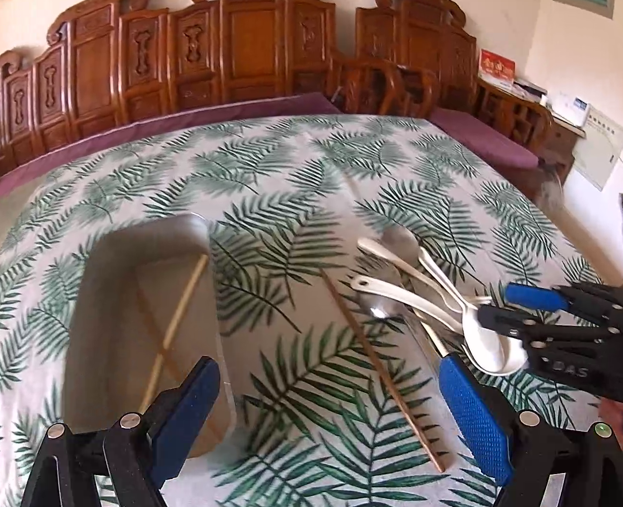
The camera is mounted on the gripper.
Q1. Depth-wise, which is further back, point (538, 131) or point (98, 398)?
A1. Point (538, 131).

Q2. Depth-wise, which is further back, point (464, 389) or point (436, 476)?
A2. Point (436, 476).

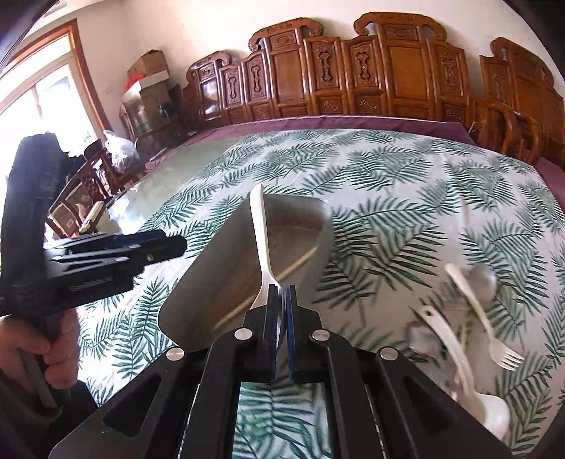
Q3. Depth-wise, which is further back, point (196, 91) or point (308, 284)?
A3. Point (196, 91).

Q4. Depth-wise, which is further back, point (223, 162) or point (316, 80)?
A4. Point (316, 80).

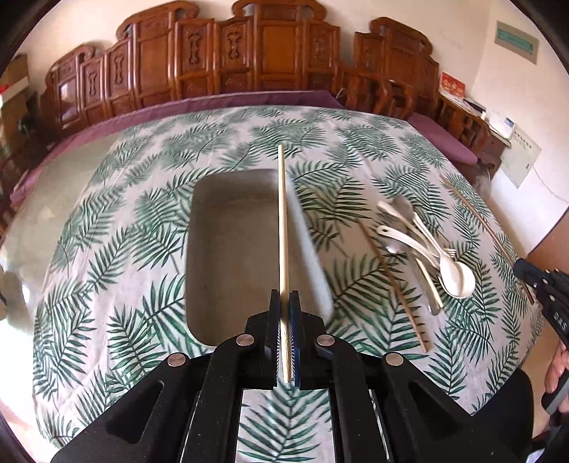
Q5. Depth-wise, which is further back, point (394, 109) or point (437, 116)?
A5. Point (437, 116).

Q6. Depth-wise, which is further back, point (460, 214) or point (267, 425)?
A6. Point (460, 214).

